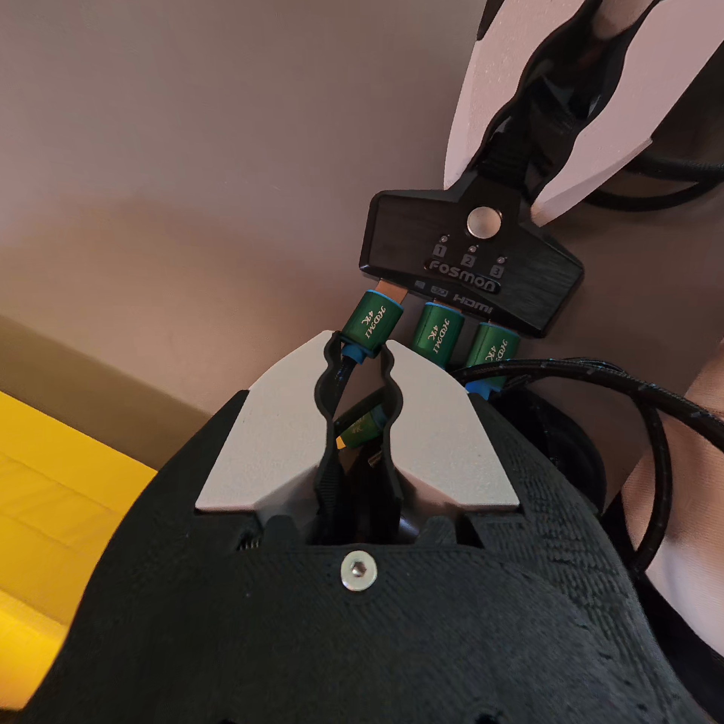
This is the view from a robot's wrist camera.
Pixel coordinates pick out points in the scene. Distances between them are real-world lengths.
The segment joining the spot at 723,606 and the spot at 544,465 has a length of 0.225 m.
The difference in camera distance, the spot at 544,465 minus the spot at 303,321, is -0.113 m.
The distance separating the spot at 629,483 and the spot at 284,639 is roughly 0.220 m.
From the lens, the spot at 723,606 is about 0.174 m away.
